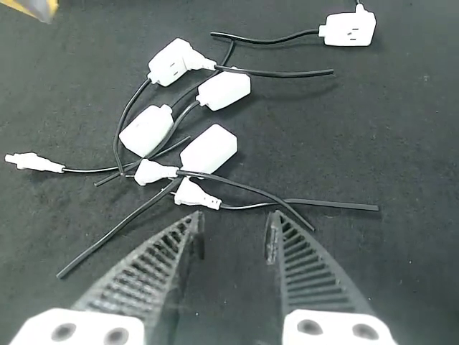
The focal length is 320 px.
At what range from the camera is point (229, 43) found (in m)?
0.38

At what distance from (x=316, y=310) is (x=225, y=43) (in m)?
0.35

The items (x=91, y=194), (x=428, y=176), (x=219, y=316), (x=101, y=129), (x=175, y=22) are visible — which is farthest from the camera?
(x=175, y=22)

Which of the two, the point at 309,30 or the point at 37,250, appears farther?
the point at 309,30

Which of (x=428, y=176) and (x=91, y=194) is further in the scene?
(x=91, y=194)

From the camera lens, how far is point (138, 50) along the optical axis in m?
0.40

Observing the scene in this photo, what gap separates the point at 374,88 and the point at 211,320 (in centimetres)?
26.0

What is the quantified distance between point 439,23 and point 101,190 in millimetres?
395

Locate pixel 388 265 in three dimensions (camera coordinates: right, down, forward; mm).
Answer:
(119, 71, 239)

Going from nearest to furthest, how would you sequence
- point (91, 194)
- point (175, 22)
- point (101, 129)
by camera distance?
point (91, 194) → point (101, 129) → point (175, 22)

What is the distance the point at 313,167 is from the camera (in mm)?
286

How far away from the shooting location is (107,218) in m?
0.28

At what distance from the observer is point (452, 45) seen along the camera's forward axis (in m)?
0.34

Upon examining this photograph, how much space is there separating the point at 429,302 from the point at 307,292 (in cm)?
18.1

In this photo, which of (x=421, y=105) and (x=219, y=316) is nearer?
(x=219, y=316)

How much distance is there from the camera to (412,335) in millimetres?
217

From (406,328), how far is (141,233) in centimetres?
20.7

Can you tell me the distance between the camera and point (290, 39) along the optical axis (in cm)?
37.1

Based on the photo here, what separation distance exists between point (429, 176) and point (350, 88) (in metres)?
0.11

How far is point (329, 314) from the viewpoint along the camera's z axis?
0.282 feet

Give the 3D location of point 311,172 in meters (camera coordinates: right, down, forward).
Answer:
(0.075, 0.003, 0.284)

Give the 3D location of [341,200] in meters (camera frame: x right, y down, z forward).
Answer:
(0.095, 0.026, 0.269)

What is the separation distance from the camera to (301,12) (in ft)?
1.28
